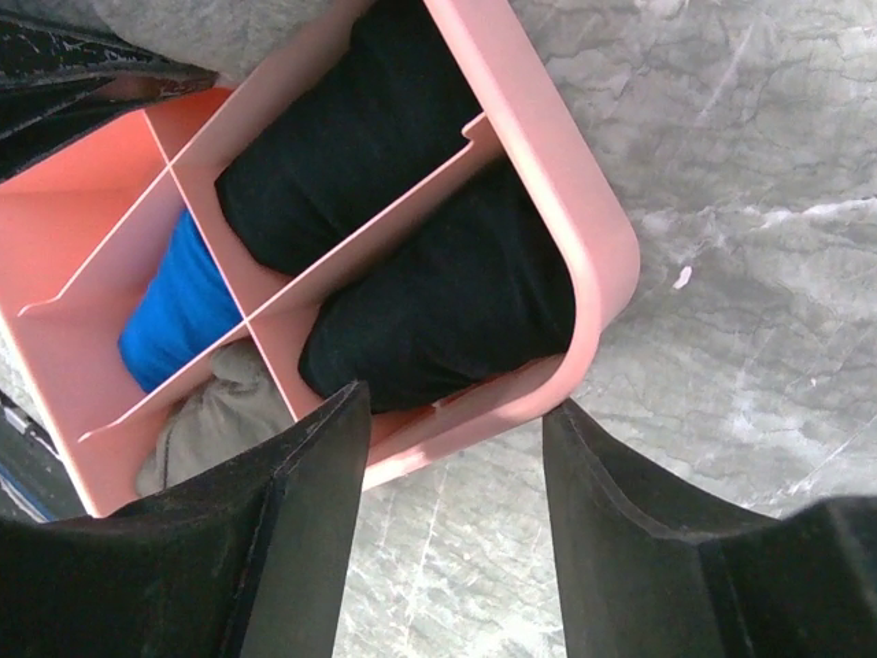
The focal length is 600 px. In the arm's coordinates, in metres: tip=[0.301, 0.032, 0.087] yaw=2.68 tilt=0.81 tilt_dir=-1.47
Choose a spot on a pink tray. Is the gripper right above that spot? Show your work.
Pink tray: at (63, 232)
Spot straight below the gripper: (506, 371)
Error right in the picture ≈ -0.232 m
Error up in the picture ≈ 0.034 m
Picture right, in the arm's axes = (cos(yaw), sin(yaw)) = (cos(2.68), sin(2.68)) = (-0.895, 0.445)
Picture up, in the arm's axes = (-sin(yaw), cos(yaw)) = (-0.445, -0.895)
Move = error right × picture right + error up × picture up = -0.232 × (-0.895, 0.445) + 0.034 × (-0.445, -0.895) = (0.193, -0.134) m
New position = tip + move = (0.301, 0.032) + (0.193, -0.134) = (0.494, -0.102) m
Distance to move = √(0.193² + (-0.134)²) = 0.235 m
Lined up (within 0.02 m)? 0.235 ≥ 0.02, so no
